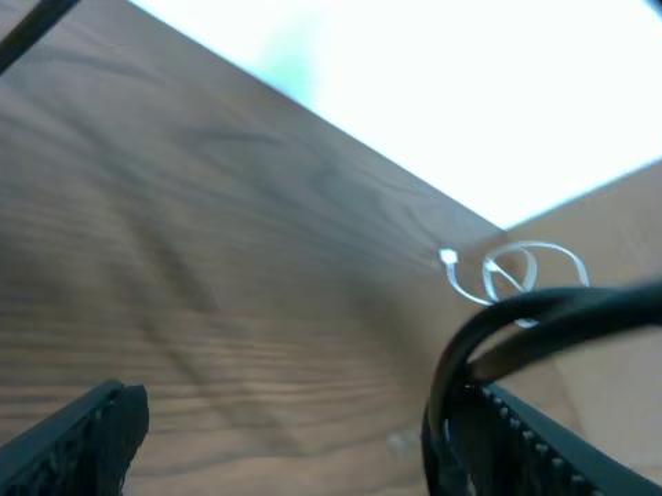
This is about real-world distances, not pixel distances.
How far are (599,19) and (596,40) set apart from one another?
0.028 metres

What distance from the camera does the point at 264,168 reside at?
34.2 cm

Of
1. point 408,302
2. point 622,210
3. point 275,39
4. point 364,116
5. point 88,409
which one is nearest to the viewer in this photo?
point 88,409

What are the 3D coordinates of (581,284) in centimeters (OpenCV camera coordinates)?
(41.0, 6.0, 76.2)

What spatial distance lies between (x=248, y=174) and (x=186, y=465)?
0.651 feet

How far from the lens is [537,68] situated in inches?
18.37

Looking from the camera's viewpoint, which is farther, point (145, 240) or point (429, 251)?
point (429, 251)

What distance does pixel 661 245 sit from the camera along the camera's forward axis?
0.703m

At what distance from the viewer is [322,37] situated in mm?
370

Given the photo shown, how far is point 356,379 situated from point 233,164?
17.7 centimetres

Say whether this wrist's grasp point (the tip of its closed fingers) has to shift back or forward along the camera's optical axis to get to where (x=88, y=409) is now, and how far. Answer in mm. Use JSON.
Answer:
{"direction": "back", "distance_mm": 19}

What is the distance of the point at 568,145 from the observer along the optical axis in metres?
0.622

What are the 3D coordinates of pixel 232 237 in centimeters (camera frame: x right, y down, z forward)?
(-6.4, -0.7, 28.4)

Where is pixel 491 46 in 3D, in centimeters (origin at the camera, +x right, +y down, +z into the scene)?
(14.8, -18.7, 42.3)

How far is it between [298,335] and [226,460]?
3.80 inches

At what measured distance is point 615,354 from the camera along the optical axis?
0.715 m

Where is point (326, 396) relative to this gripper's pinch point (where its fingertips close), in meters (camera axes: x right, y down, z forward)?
(0.004, 0.062, 0.196)

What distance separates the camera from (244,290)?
0.273 metres

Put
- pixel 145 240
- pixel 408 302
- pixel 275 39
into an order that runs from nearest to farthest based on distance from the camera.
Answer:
pixel 145 240 < pixel 275 39 < pixel 408 302

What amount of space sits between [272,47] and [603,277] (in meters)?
0.650

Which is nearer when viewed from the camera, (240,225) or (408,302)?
(240,225)

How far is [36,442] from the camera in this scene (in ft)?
0.209

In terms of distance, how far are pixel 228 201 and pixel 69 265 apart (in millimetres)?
119

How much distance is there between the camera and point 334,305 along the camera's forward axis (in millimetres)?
340

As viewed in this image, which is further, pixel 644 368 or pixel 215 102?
pixel 644 368

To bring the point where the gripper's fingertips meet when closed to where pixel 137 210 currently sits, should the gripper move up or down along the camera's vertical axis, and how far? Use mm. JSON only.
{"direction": "up", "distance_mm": 54}

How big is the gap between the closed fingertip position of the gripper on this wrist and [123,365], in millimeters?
132
